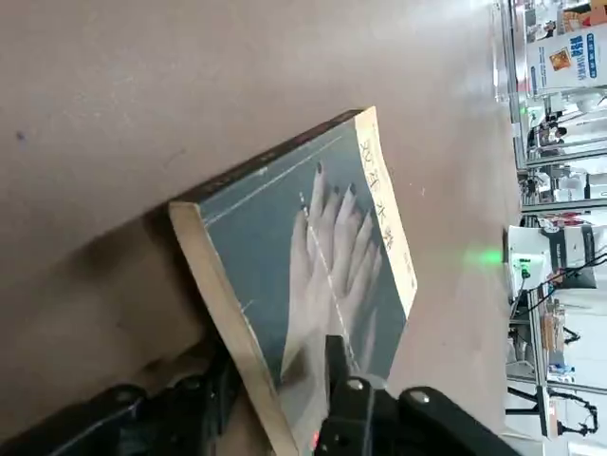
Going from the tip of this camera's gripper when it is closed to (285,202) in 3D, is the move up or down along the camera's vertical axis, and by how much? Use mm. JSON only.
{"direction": "up", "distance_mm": 64}

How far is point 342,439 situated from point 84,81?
0.432 ft

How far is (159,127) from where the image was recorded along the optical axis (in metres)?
0.14

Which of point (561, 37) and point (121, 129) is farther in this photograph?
point (561, 37)

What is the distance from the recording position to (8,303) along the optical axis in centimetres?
10.1

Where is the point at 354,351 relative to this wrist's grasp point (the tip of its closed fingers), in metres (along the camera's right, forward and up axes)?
(0.035, 0.044, -0.013)

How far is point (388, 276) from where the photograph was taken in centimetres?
26.7

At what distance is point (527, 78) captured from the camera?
3.746 feet

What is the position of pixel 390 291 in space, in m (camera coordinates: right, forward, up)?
(0.062, 0.267, -0.042)

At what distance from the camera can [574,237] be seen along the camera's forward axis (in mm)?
1012

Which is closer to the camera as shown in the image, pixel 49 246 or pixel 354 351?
pixel 49 246

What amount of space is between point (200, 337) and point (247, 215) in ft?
0.20

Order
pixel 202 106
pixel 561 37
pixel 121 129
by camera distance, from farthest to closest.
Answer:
pixel 561 37 → pixel 202 106 → pixel 121 129

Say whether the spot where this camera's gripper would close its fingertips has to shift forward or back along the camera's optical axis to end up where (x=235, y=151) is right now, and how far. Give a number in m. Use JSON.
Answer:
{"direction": "forward", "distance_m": 0.022}

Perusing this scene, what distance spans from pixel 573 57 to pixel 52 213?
138.8 cm

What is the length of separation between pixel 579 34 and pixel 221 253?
1.40 m

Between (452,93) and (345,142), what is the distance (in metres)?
0.47

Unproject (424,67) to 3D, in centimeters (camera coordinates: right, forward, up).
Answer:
(15.2, 46.6, 21.0)

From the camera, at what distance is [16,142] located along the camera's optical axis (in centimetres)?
10.5

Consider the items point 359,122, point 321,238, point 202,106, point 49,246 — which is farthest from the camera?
point 359,122

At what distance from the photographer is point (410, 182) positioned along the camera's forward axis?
0.39 metres

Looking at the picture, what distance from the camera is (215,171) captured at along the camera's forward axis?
16.7 centimetres

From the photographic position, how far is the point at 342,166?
8.67 inches

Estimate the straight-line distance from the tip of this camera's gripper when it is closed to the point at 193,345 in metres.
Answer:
0.04

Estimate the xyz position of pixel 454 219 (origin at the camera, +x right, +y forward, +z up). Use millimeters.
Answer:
(227, 558, 20)

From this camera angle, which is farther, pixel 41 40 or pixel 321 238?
pixel 321 238

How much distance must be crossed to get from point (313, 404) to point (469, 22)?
870 mm
